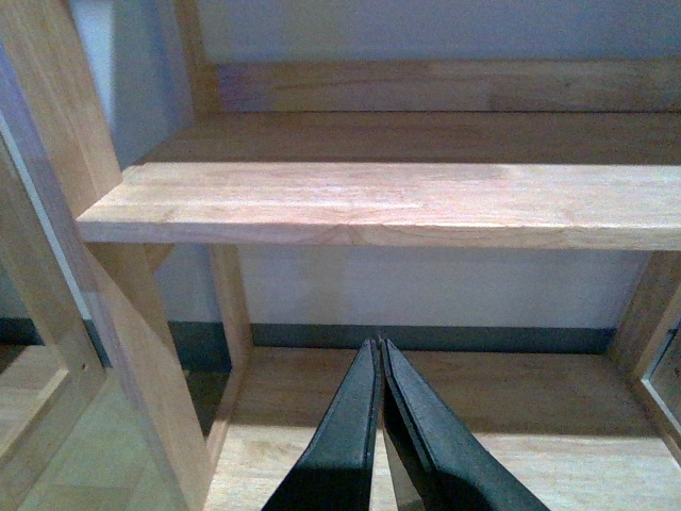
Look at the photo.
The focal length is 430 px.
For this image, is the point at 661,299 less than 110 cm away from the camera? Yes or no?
yes
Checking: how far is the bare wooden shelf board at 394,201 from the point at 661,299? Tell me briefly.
roughly 52.2 cm
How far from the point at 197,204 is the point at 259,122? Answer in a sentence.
They're about 21.2 cm apart.
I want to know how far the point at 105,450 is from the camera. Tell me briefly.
62.9 cm from the camera.
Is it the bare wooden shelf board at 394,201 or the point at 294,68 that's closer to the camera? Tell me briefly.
The bare wooden shelf board at 394,201, it seems.
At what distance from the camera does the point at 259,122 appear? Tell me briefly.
Approximately 46.9 cm.
